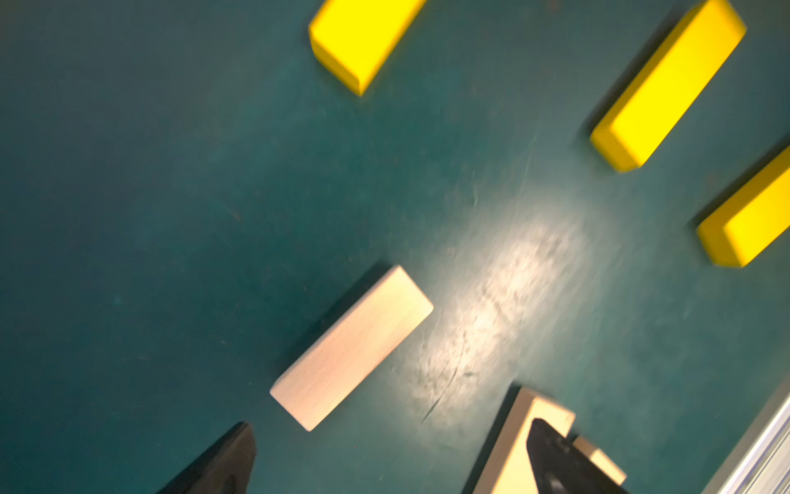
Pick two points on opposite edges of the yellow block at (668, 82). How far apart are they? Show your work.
Real size ≈ 3.2 cm
Opposite edges: (645, 64), (692, 101)
Size in the image = sqrt((692 - 645)^2 + (101 - 64)^2) = 60 px
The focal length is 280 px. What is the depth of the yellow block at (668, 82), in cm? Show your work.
Distance = focal length * real size / size in the image = 280 * 3.2 / 60 = 14.9 cm
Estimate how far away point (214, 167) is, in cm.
13.5
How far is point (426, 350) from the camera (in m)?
0.159
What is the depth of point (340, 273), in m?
0.148
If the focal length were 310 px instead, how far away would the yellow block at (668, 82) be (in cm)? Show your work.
Distance = focal length * real size / size in the image = 310 * 3.2 / 60 = 16.5 cm
